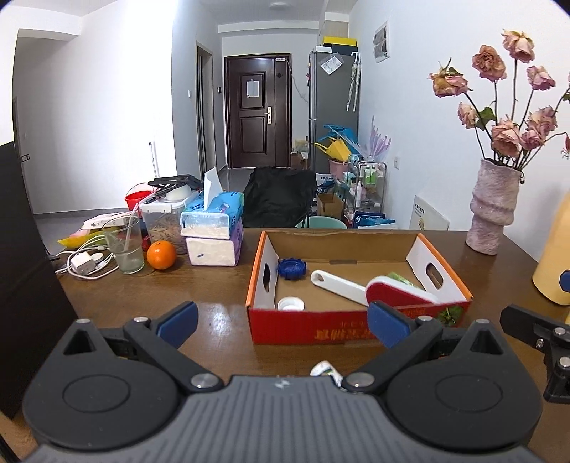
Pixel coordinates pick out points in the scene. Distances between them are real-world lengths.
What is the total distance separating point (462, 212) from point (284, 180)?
1.159 m

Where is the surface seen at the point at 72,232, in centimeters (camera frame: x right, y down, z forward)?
(-244.3, -6.4, 237.3)

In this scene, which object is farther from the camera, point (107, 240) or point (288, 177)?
point (288, 177)

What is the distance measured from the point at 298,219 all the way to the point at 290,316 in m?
1.321

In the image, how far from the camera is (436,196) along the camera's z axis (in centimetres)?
129.1

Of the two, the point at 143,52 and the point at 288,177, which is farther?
the point at 143,52

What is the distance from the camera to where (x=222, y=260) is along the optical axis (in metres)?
0.529

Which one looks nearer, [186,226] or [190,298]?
[190,298]

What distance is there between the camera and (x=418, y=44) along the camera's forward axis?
3.907ft

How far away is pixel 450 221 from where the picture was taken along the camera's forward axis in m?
1.150

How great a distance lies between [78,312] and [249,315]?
0.352 meters

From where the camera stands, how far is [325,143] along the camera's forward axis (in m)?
2.803

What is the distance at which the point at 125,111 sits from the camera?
89.97 inches

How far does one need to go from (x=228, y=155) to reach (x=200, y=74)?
1731 mm

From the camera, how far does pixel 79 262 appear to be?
47.5 cm

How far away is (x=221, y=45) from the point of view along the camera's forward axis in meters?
3.679

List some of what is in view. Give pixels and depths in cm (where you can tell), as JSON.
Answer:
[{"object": "red cardboard box", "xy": [321, 329], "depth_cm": 33.5}, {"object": "pink vase", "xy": [493, 207], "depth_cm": 50.3}, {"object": "glass", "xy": [125, 244]}, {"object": "white cap", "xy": [291, 303]}, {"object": "green bottle", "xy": [404, 280]}, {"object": "blue cap", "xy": [292, 268], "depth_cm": 50.0}]

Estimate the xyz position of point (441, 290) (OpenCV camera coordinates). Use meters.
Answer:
(0.273, 0.090, 0.396)
